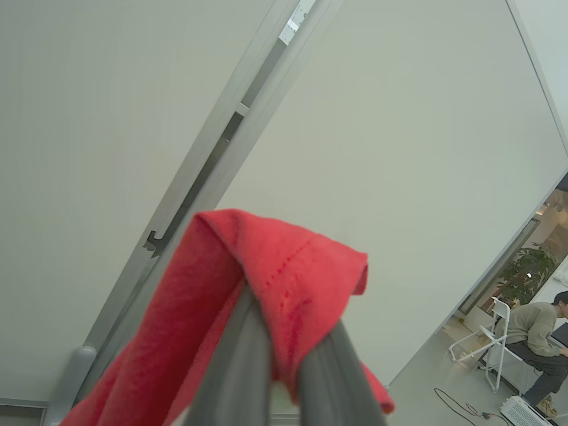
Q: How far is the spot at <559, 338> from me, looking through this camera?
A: The camera is 240.4cm from the spot at <559, 338>.
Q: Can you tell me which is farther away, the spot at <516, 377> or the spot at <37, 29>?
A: The spot at <516, 377> is farther.
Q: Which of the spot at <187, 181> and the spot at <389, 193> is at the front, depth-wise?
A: Closer: the spot at <187, 181>
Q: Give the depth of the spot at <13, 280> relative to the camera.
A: Looks like 43.3cm.
